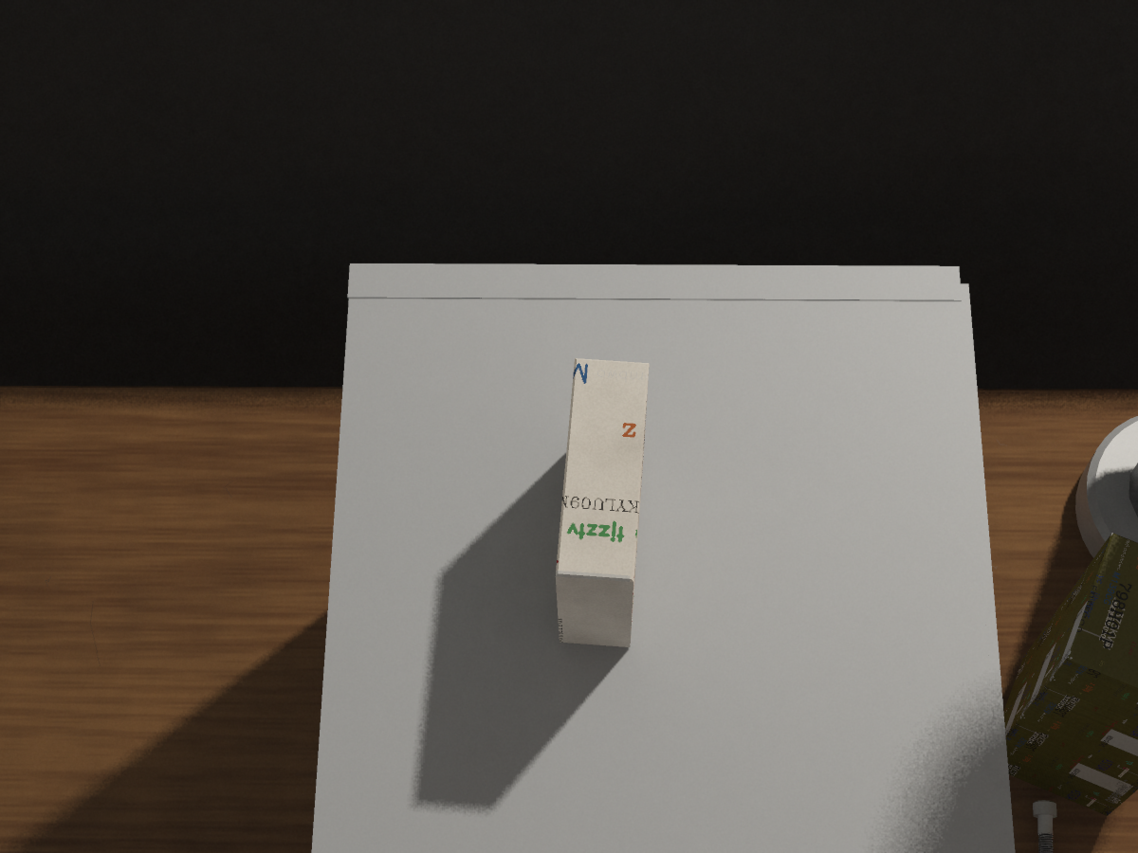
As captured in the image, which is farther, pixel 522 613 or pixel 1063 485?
pixel 1063 485

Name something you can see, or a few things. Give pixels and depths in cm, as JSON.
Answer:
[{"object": "box", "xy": [601, 502], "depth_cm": 65.7}]

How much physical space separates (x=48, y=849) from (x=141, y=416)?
0.26 meters

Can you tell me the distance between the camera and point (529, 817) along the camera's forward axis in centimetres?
69.0

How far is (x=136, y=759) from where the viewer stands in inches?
40.94

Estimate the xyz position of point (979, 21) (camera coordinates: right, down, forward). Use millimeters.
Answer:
(214, -212, 987)

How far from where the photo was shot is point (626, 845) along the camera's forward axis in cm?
68.6

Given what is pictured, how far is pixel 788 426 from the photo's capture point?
75.2 centimetres

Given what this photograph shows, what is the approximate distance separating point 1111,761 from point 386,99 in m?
0.53

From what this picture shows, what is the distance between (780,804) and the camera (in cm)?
69.1

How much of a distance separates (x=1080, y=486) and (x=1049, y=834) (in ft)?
0.66

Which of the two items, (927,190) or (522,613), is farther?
(927,190)

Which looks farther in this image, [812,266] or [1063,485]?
[1063,485]

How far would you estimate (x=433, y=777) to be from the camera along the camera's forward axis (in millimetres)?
697

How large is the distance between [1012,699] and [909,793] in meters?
0.35

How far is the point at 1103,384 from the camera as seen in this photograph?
139.4 cm

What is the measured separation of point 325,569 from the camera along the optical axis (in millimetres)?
1083

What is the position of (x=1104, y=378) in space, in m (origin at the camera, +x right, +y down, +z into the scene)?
(0.393, -0.035, 1.385)
